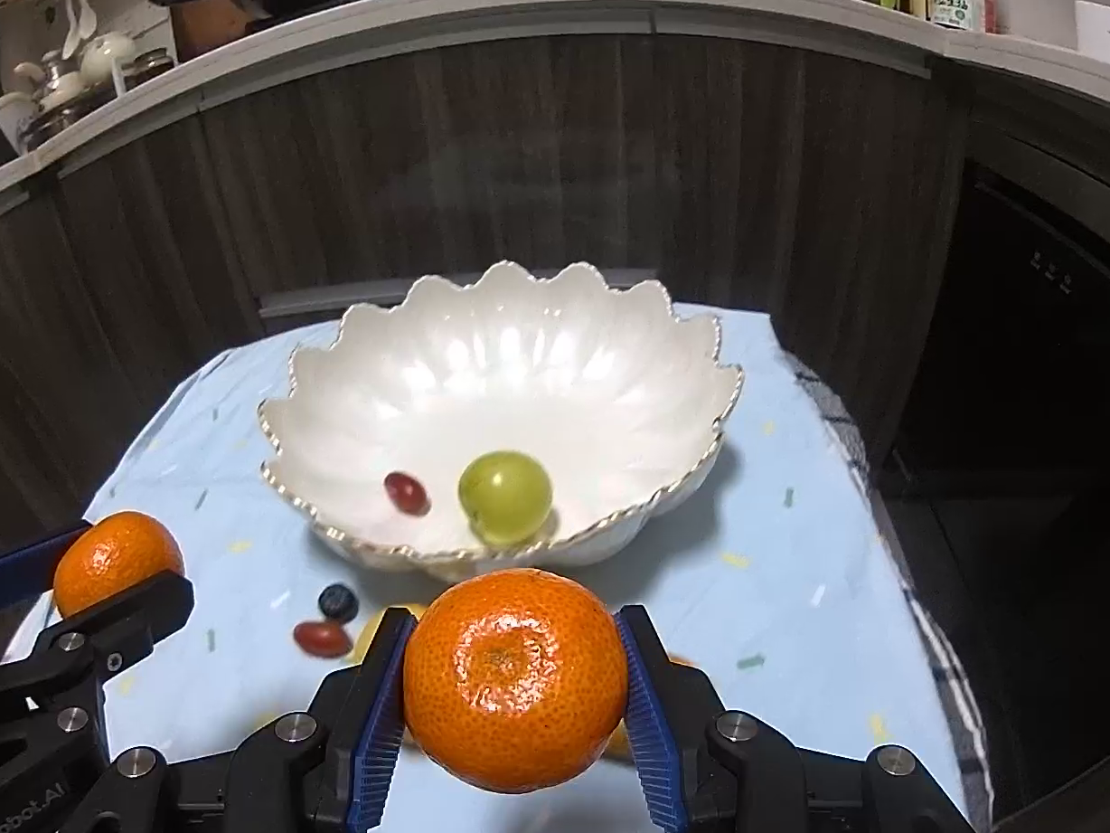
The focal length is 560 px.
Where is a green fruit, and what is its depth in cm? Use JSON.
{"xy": [503, 486], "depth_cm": 27.2}
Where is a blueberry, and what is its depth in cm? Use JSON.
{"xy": [336, 601], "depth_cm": 27.6}
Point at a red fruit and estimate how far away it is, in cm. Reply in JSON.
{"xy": [407, 494], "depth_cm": 31.5}
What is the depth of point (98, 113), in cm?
51.2
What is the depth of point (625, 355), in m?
0.380
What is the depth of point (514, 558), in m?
0.225
